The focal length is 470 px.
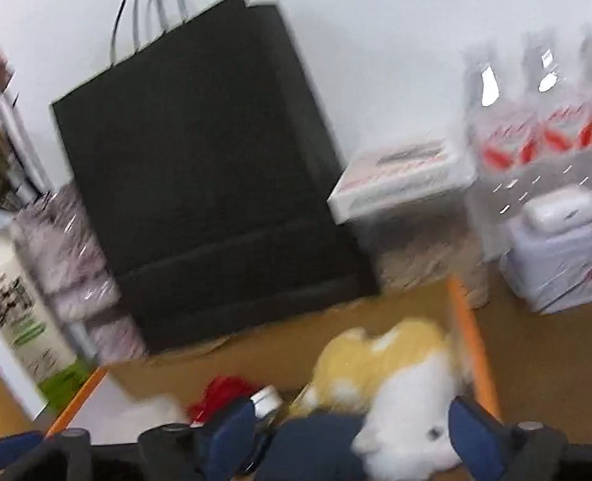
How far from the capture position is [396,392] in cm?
26.0

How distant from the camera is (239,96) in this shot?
1.215 ft

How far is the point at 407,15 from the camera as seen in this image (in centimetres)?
41.1

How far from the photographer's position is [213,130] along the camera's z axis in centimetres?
38.8

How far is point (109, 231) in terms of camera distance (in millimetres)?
457

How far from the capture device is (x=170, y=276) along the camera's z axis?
457mm

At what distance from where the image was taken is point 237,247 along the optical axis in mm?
425

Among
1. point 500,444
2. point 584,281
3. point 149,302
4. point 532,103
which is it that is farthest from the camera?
point 149,302

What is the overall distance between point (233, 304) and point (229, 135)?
0.161 meters

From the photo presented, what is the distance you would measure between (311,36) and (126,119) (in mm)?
196

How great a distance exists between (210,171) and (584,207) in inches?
12.32

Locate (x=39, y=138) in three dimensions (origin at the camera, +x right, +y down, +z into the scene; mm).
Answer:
(-347, -144, 557)

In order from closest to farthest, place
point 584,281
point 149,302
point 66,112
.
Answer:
point 584,281 → point 66,112 → point 149,302

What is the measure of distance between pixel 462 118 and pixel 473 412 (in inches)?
14.99

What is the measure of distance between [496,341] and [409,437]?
5.81 inches

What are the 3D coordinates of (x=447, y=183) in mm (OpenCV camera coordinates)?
(104, -41, 312)

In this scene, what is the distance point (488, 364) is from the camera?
0.320 m

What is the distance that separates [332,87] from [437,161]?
0.182 meters

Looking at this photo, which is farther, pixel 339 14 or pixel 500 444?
pixel 339 14

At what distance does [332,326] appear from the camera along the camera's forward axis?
0.342 m

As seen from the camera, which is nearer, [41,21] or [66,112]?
[66,112]

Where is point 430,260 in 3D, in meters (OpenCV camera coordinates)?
(0.114, 0.016, 0.388)

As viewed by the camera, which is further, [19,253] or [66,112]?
[19,253]
